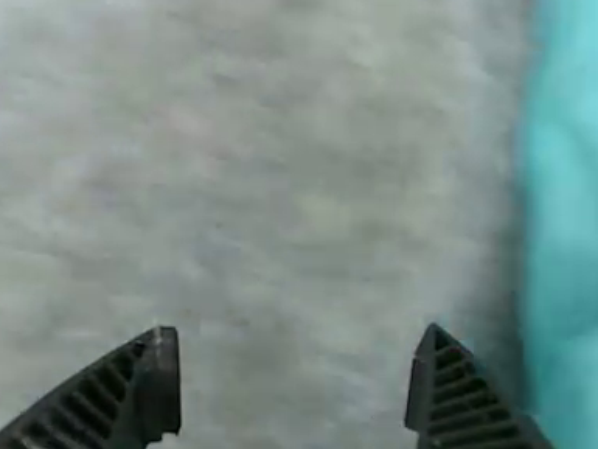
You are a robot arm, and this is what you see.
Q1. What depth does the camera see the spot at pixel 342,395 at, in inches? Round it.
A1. 6in.

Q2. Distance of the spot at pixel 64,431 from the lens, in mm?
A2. 95mm.

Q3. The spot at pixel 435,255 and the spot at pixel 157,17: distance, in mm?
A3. 83mm.

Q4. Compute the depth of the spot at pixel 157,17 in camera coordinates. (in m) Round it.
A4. 0.15m.

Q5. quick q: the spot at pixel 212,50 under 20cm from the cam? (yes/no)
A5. Yes.

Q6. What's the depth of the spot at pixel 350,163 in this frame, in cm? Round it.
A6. 16cm.

